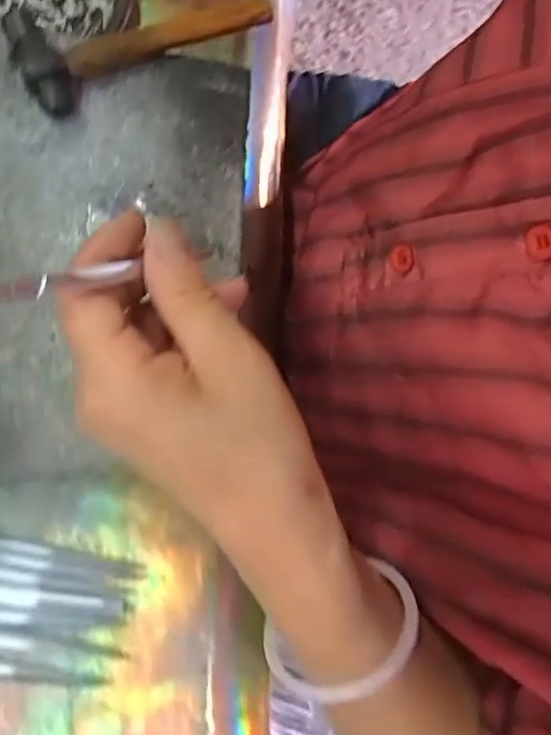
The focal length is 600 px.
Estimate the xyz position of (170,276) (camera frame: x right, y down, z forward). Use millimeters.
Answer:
(-39, -34, 204)

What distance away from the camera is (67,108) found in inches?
11.04

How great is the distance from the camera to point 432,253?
0.270 metres

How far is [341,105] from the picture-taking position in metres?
0.474

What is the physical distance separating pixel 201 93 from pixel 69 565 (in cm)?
27.2

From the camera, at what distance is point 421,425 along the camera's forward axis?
0.276m

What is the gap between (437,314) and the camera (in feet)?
0.848

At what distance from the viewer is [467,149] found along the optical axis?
0.876 ft

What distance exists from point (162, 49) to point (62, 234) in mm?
123

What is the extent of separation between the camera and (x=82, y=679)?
1.053 ft

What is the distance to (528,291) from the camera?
0.789 feet

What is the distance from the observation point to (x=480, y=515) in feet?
0.965

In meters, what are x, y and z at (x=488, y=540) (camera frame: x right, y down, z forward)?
(0.080, 0.066, 0.293)

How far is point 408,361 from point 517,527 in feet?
0.245

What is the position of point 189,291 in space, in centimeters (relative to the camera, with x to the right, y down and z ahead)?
(-3.2, -2.9, 20.5)

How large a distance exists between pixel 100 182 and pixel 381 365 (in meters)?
0.166

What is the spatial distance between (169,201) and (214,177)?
0.030 m
